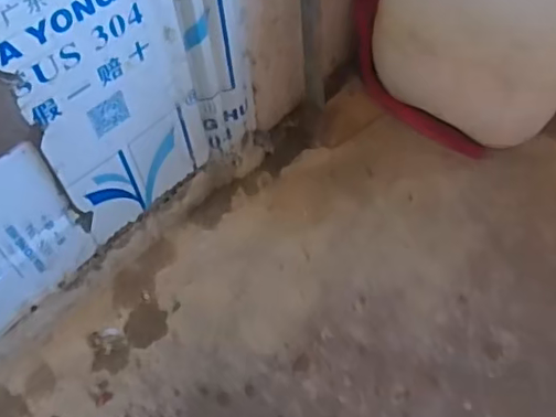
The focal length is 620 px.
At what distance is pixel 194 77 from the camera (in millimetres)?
665

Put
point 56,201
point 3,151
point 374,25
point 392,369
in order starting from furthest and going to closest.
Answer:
point 374,25 → point 392,369 → point 56,201 → point 3,151

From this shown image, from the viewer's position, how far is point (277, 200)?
840 millimetres

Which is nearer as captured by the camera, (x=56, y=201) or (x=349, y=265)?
(x=56, y=201)

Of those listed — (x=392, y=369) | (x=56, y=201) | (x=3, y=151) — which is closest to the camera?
(x=3, y=151)

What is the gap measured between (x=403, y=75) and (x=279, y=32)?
17.6 centimetres

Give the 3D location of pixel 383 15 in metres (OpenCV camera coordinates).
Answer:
(0.135, -0.248, 0.764)

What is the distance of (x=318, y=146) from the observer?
85.9 cm

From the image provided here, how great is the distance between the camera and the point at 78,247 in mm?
698

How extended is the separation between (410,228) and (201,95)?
317 mm

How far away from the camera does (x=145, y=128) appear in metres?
0.659

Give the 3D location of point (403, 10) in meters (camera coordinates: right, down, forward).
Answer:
(0.152, -0.241, 0.721)

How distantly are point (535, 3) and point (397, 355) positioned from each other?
0.411 meters

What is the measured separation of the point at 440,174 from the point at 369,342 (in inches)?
9.66

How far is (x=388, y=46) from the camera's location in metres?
0.786

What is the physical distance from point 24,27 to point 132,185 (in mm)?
259

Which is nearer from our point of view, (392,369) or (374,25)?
(392,369)

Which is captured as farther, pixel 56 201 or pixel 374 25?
pixel 374 25

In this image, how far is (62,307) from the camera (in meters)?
0.756

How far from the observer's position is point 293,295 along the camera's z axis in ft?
2.536

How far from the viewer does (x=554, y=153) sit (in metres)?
0.839

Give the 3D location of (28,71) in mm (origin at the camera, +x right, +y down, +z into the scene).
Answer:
(-207, -115, 501)

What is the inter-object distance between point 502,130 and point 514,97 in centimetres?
6.6
